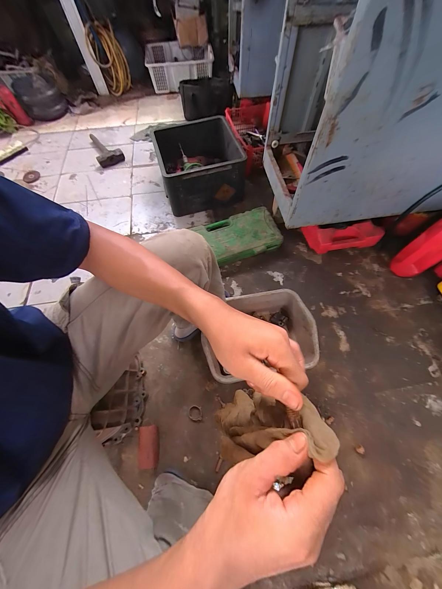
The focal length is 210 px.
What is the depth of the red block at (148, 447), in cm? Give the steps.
Edge pixels: (148, 425), (148, 470)
True size: about 13.3 cm
Apparent size = 470 - 425 = 45 px
Depth = focal length * true size / apparent size = 210 * 13.3 / 45 = 62.1 cm
